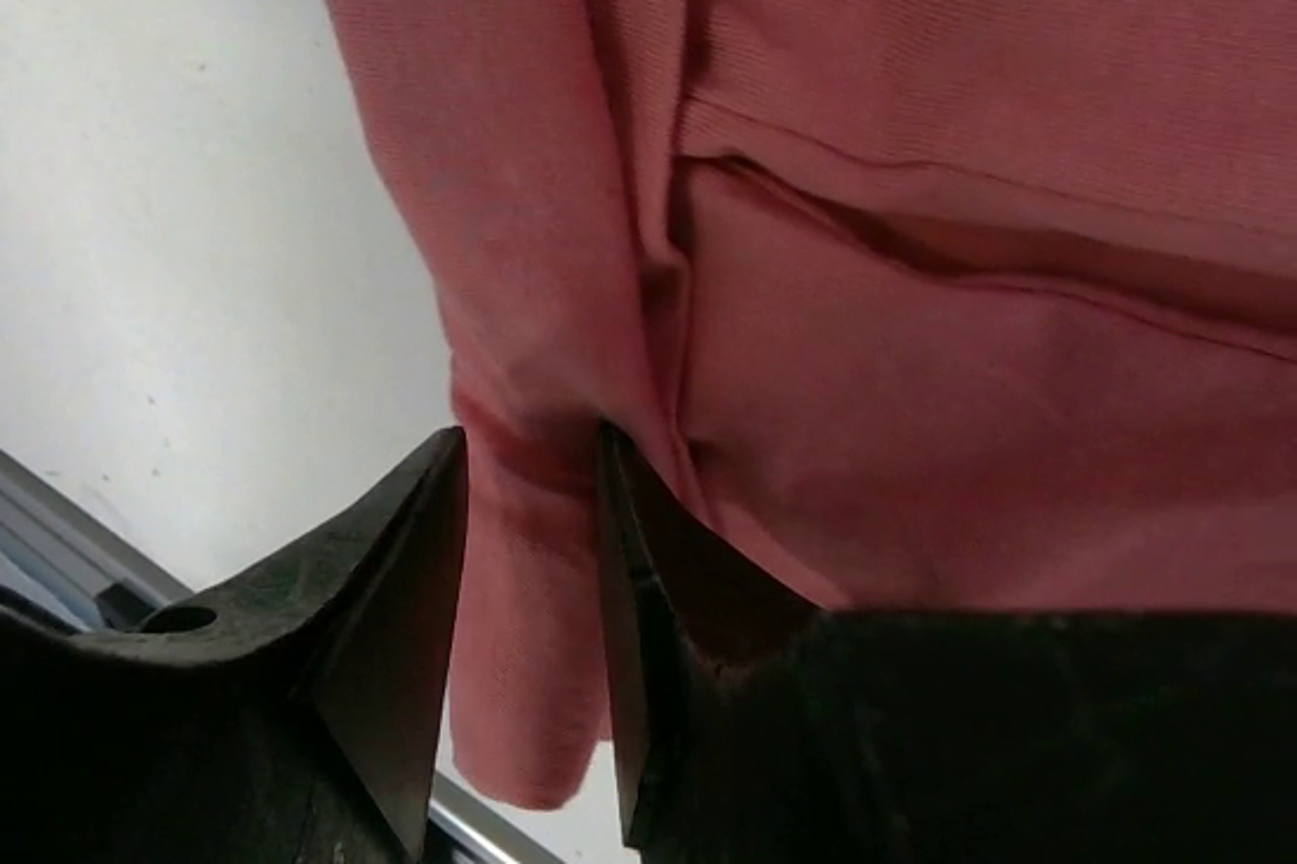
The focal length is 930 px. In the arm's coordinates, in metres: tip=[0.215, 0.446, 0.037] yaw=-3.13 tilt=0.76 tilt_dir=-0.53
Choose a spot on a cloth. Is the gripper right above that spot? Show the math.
Cloth: pixel (829, 130)
Spot straight below the gripper: (530, 453)
Offset right in the image ≈ 0.037 m
Offset up in the image ≈ 0.057 m
Image right, in the arm's axes = (cos(yaw), sin(yaw)) = (cos(-3.13), sin(-3.13)) = (-1.000, -0.012)
Image up, in the arm's axes = (-sin(yaw), cos(yaw)) = (0.012, -1.000)
Move = offset right × image right + offset up × image up = 0.037 × (-1.000, -0.012) + 0.057 × (0.012, -1.000) = (-0.036, -0.057) m
Goal = tip + move = (0.215, 0.446) + (-0.036, -0.057) = (0.179, 0.389) m
Distance to move = √((-0.036)² + (-0.057)²) = 0.067 m
Lined up (within 0.02 m)? 0.067 ≥ 0.02, so no
